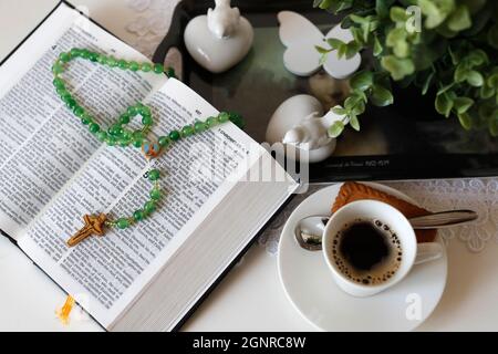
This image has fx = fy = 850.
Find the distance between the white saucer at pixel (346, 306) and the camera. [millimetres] 669 mm.
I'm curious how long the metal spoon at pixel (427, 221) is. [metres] 0.147 m.
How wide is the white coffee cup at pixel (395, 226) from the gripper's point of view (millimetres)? 72 mm.
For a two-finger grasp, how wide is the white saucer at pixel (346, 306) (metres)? 0.129 m.
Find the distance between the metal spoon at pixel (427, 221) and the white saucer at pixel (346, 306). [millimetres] 93 mm.
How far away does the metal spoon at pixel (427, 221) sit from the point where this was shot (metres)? 0.670 m.
